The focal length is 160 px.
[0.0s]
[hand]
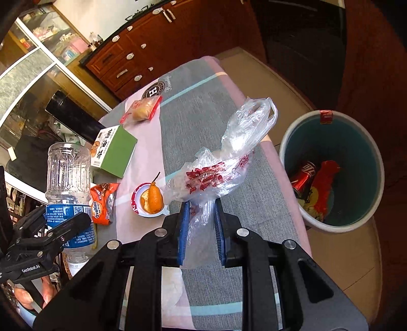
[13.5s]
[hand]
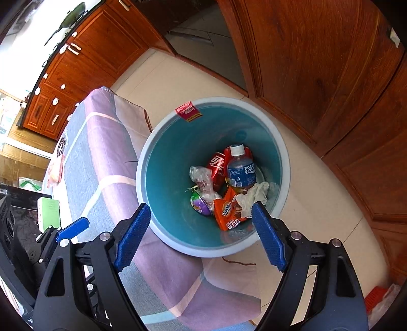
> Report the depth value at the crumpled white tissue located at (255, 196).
31.7 centimetres
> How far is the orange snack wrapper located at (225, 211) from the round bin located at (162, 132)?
19.7 centimetres
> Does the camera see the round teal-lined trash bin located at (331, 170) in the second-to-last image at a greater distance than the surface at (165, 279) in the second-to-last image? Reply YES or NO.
YES
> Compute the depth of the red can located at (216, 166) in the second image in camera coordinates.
37.5 centimetres
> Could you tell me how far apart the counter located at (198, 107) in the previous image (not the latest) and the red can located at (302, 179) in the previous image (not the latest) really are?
31.6 centimetres
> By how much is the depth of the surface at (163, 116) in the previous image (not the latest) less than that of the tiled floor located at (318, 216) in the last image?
12.5 centimetres
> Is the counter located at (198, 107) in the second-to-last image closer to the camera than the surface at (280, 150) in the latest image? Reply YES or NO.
NO
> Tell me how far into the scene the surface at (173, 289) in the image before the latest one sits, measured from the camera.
16.6 centimetres
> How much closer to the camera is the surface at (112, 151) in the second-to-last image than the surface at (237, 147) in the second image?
5.3 centimetres
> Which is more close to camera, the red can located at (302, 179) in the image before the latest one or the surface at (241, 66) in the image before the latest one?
The red can located at (302, 179) in the image before the latest one
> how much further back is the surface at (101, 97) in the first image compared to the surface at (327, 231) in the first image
95.0 centimetres
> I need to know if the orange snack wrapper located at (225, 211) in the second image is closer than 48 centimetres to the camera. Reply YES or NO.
YES
